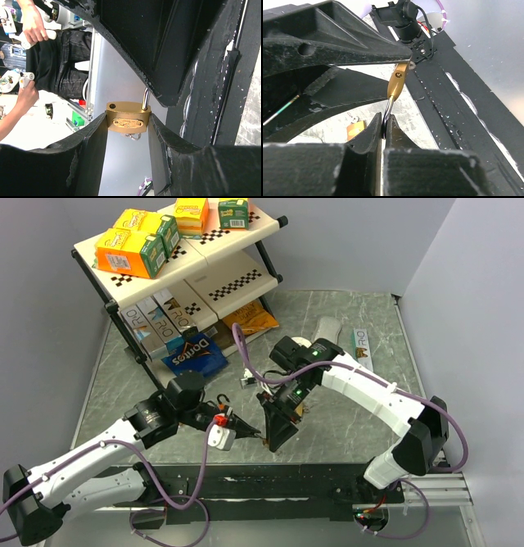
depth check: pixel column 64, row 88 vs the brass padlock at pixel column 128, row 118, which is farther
Pixel column 64, row 88, by depth.
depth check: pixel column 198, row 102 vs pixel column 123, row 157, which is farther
Pixel column 123, row 157, by depth.
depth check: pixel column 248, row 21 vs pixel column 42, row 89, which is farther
Pixel column 42, row 89, by depth.
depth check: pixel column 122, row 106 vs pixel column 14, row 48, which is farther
Pixel column 14, row 48, by depth.
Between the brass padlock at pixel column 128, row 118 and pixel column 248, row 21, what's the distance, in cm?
Approximately 29.5cm.
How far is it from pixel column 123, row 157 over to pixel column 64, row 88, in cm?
They're about 52.2cm apart.
